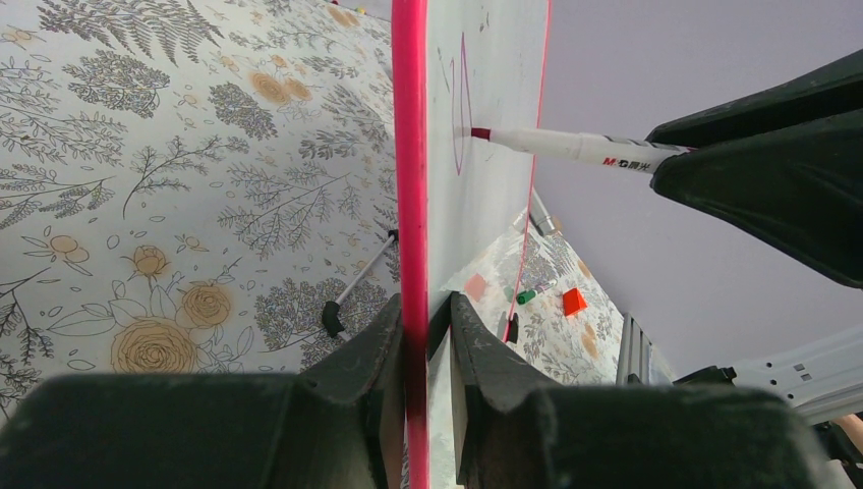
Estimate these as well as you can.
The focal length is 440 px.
In the left-right direction, how far is the marker at 636,155 from the fingers? No need to be exact.
Right by 3 inches
